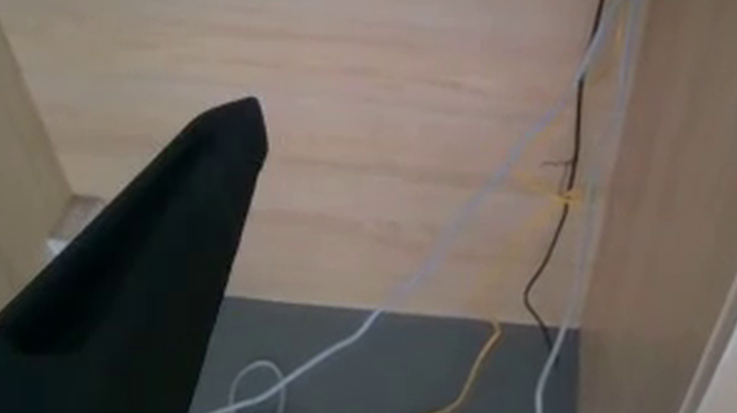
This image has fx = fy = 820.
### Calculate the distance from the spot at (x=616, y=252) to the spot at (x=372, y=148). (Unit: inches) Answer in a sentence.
I get 11.8 inches.

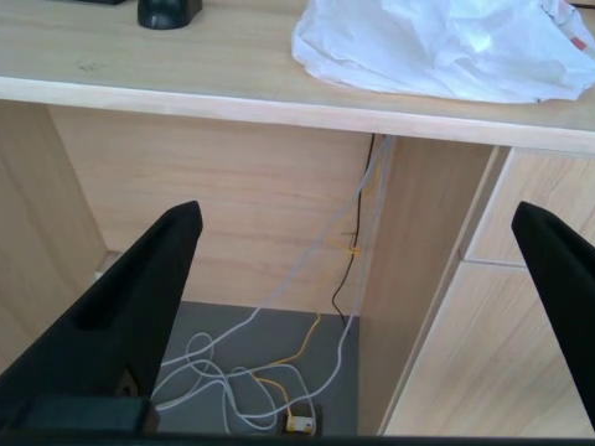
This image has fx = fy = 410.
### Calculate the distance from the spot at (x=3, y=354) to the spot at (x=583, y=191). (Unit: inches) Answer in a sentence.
I get 35.9 inches.

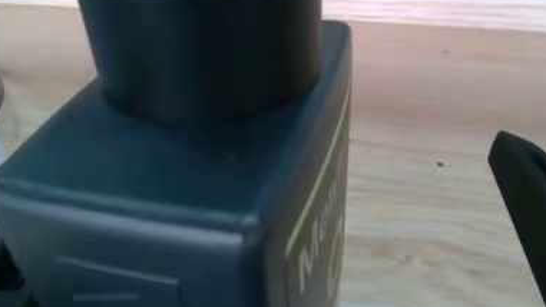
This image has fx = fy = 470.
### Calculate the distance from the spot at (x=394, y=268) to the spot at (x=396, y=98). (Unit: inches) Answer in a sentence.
I get 4.9 inches.

